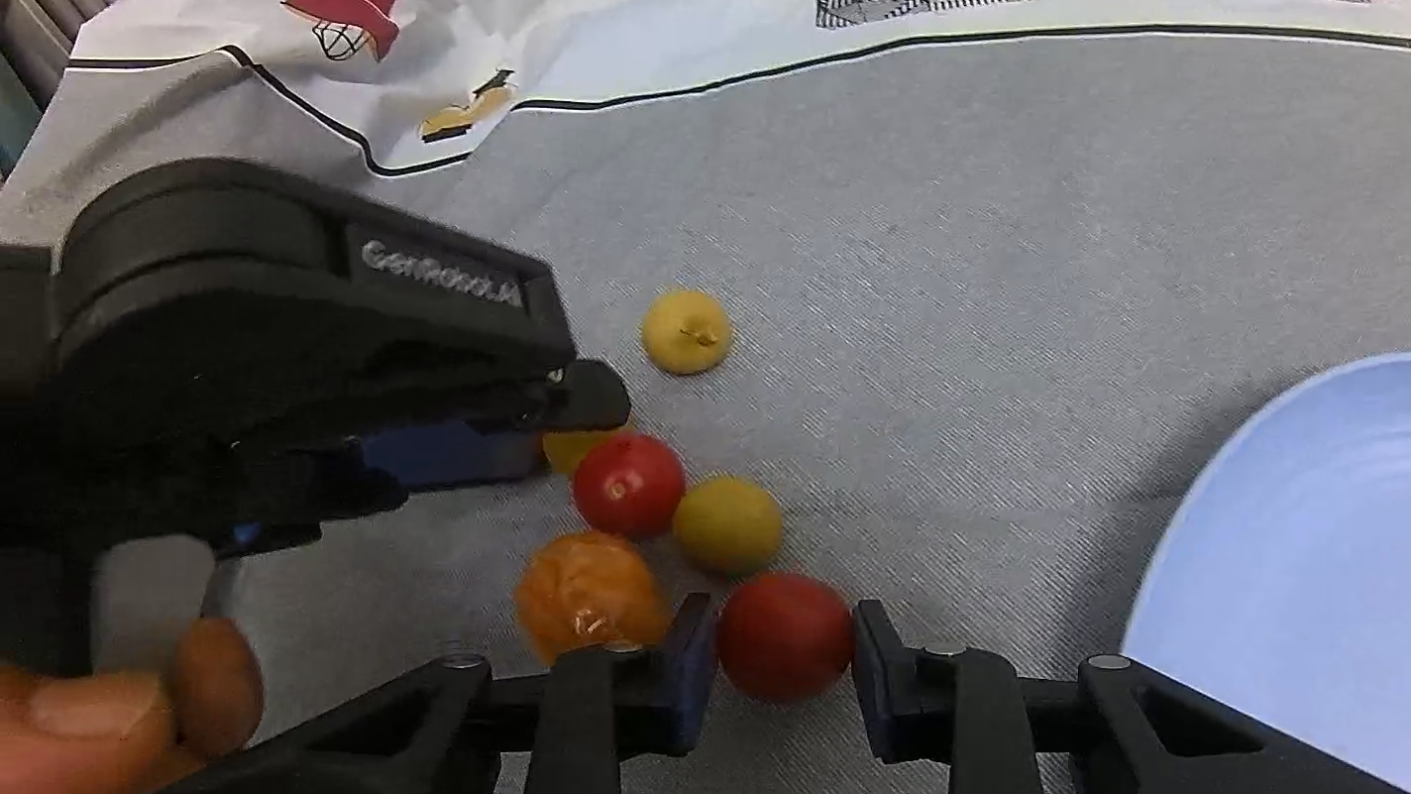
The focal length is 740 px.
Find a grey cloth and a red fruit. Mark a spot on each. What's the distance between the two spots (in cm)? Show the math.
Grey cloth: at (1010, 280), depth ≈ 22.3 cm
Red fruit: at (784, 633), depth ≈ 13.1 cm
Offset in the image plane ≈ 11.1 cm
Depth offset = 22.3 - 13.1 = 9.2 cm
Total distance = √(offset in the image plane² + depth offset²) = √(11.1² + 9.2²) = 14.4 cm
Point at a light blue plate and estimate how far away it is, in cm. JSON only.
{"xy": [1367, 575], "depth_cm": 14.7}
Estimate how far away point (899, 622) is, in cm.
18.5
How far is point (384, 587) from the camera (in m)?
0.23
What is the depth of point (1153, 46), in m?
0.25
